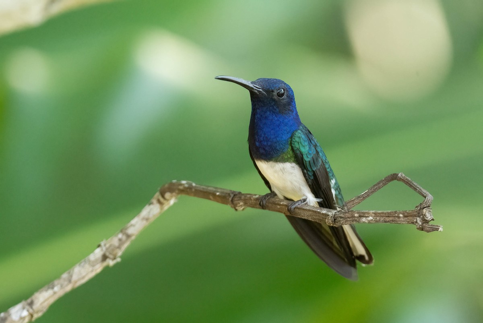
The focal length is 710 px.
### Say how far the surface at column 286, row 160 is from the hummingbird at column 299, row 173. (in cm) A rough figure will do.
Just about 1 centimeter.

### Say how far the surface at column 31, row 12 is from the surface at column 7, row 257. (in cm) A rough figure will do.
Just about 15 centimeters.

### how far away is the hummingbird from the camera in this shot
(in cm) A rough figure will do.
About 30 centimeters from the camera.

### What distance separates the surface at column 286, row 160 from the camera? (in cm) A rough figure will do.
I'd say 29 centimeters.

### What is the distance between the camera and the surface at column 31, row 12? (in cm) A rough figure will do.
Somewhere near 35 centimeters.

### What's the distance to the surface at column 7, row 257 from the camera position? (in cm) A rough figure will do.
41 centimeters or so.

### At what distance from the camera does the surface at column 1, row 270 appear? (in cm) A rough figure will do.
The surface at column 1, row 270 sits about 41 centimeters away.

